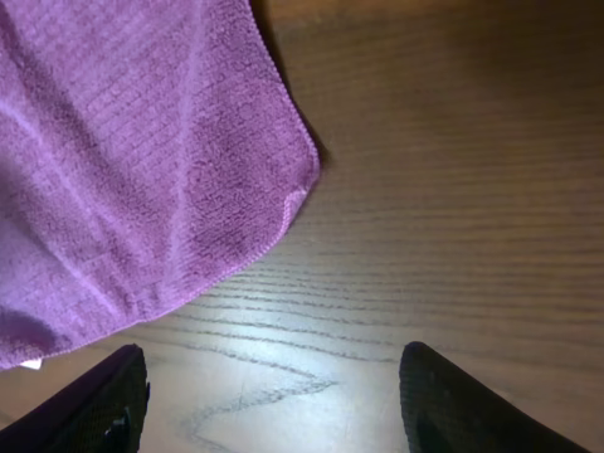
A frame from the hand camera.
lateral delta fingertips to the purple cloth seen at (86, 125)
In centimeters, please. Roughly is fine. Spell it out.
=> eleven centimetres left
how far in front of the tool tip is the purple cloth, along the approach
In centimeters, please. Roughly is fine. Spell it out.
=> seventeen centimetres
